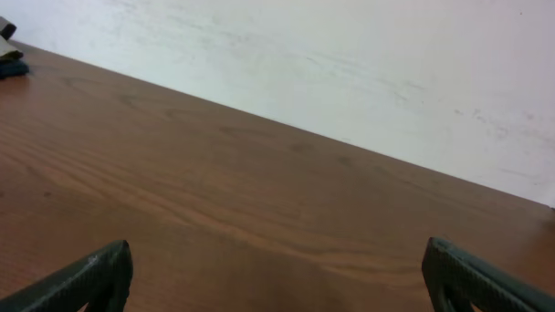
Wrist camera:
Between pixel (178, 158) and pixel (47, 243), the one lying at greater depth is pixel (178, 158).
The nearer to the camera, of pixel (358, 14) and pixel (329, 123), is pixel (358, 14).
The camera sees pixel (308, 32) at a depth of 0.536 meters.
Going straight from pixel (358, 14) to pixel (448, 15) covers 0.147 meters.
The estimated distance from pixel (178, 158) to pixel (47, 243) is 0.190 meters.
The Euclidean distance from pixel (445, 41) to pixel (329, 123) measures 0.248 meters.
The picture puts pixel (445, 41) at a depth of 0.509 meters.
